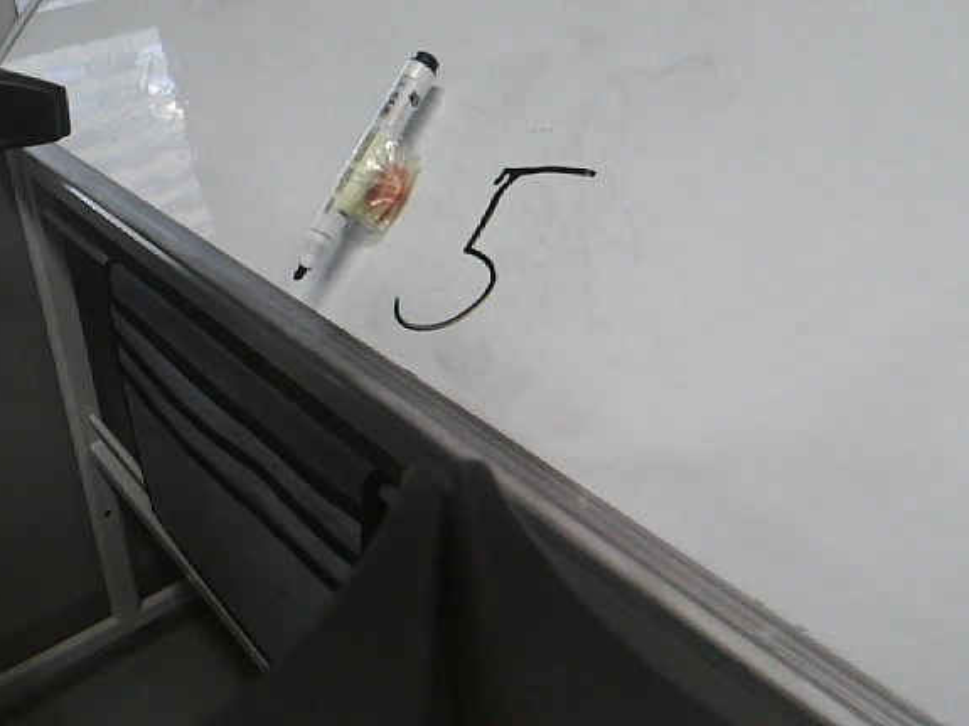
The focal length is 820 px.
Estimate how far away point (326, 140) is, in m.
0.468
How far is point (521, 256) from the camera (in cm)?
35.9
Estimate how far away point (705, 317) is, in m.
0.301
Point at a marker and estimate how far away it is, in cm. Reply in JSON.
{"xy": [413, 85], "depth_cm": 41.1}
